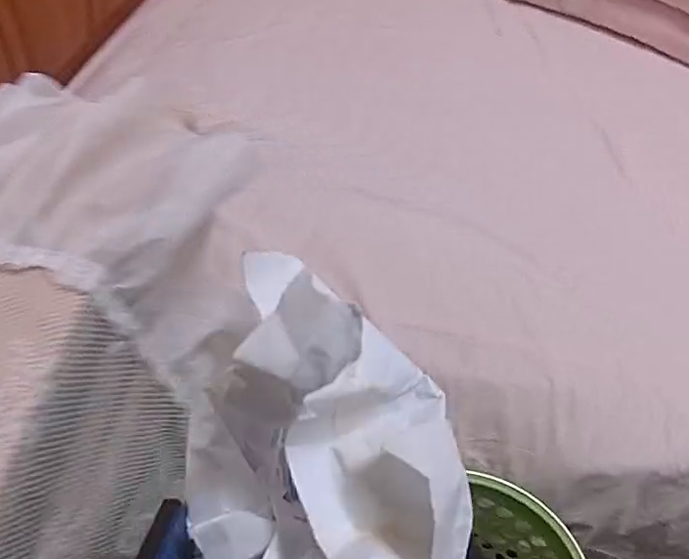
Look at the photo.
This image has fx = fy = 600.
depth at the point at [384, 92] - 80.5 cm
measured distance the point at [384, 92] to the point at [40, 95] - 61.4 cm
distance the point at [310, 246] to the point at [670, 335] - 42.2 cm
camera depth of the point at [85, 195] - 23.3 cm
